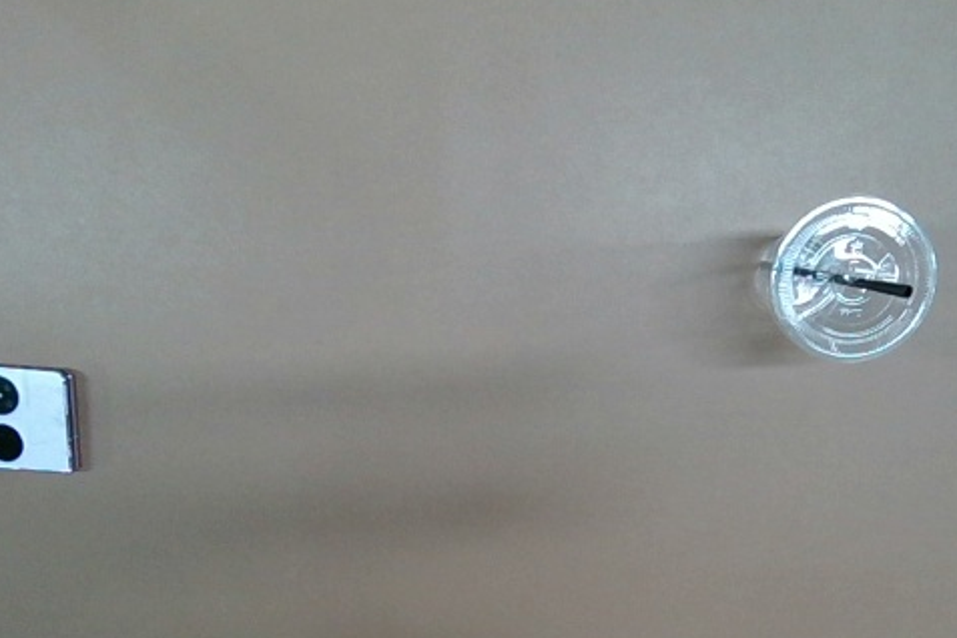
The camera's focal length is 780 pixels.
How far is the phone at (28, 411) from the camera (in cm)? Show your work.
Physical size ≈ 8.5 cm
Endpoints: (28, 368), (28, 470)
Size in the image = 470 − 368 = 102 px
Distance from the camera = focal length × physical size ÷ size in the image = 780 × 8.5 ÷ 102 = 65.0 cm
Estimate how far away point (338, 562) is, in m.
0.659
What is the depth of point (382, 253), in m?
0.605
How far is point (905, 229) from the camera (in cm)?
45.8
